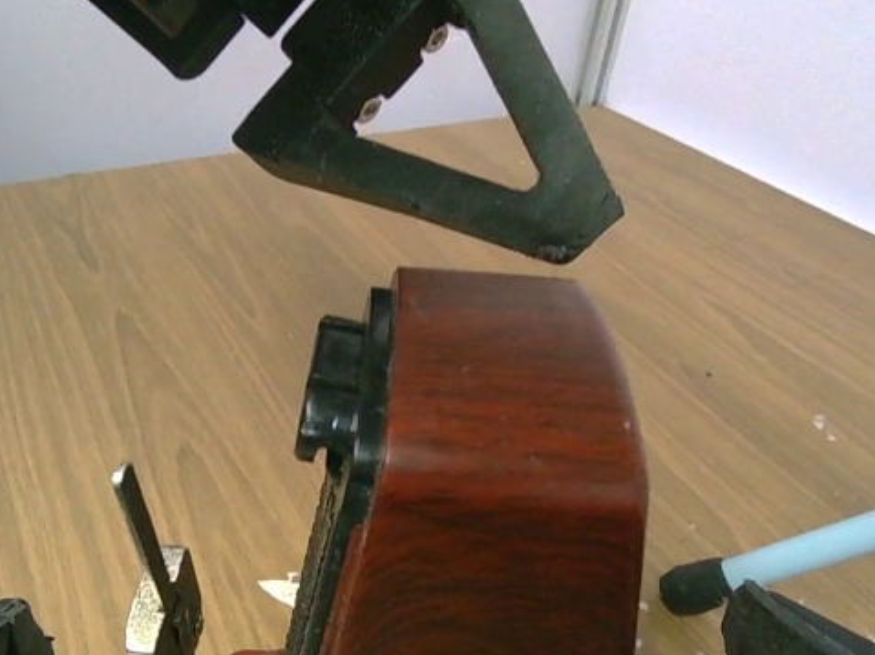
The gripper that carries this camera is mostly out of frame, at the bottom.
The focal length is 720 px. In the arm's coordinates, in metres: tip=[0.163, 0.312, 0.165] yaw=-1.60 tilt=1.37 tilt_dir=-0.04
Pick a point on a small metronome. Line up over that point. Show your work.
Small metronome: at (501, 555)
Spot straight below the gripper: (388, 638)
Gap right in the image ≈ 0.008 m
Gap up in the image ≈ -0.013 m, ignoring height (the point only appears above the landing spot because of the viewpoint)
Image right, in the arm's axes = (cos(yaw), sin(yaw)) = (cos(-1.60), sin(-1.60)) = (-0.029, -1.000)
Image up, in the arm's axes = (-sin(yaw), cos(yaw)) = (1.000, -0.029)
Move = gap right × image right + gap up × image up = 0.008 × (-0.029, -1.000) + (-0.013) × (1.000, -0.029) = (-0.013, -0.008) m
New position = tip + move = (0.163, 0.312) + (-0.013, -0.008) = (0.150, 0.304) m
Distance to move = √((-0.013)² + (-0.008)²) = 0.015 m
Lined up before the move (within 0.02 m)? 0.015 < 0.02, so yes
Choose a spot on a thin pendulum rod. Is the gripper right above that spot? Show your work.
Thin pendulum rod: at (163, 592)
Spot straight below the gripper: (388, 638)
Gap right in the image ≈ -0.028 m
Gap up in the image ≈ -0.002 m
Image right, in the arm's axes = (cos(yaw), sin(yaw)) = (cos(-1.60), sin(-1.60)) = (-0.029, -1.000)
Image up, in the arm's axes = (-sin(yaw), cos(yaw)) = (1.000, -0.029)
Move = gap right × image right + gap up × image up = -0.028 × (-0.029, -1.000) + (-0.002) × (1.000, -0.029) = (-0.001, 0.028) m
New position = tip + move = (0.163, 0.312) + (-0.001, 0.028) = (0.162, 0.340) m
Distance to move = √((-0.001)² + 0.028²) = 0.028 m
Lined up (within 0.02 m)? 0.028 ≥ 0.02, so no
